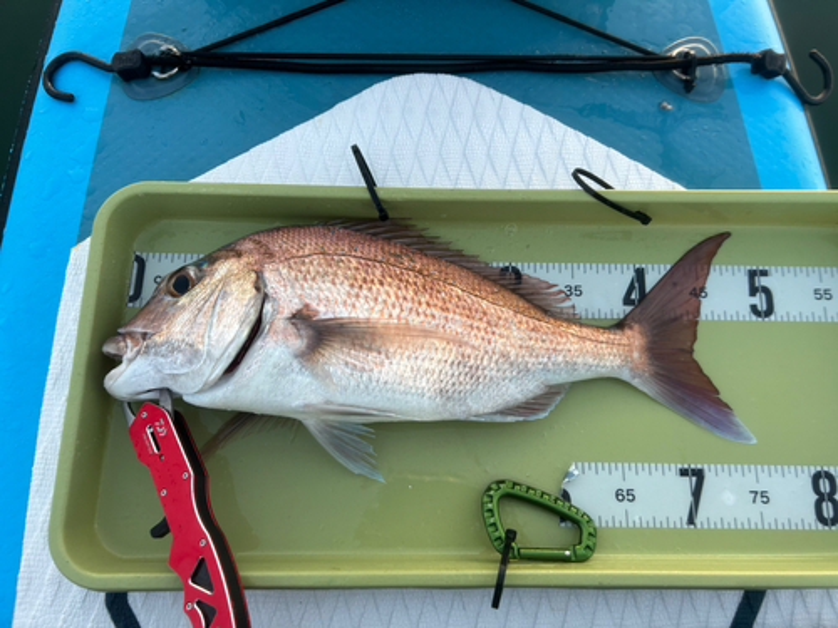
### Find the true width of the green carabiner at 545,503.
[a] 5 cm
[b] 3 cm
[a] 5 cm

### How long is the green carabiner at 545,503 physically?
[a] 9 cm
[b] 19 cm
[a] 9 cm

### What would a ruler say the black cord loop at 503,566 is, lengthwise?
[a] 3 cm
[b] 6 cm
[b] 6 cm

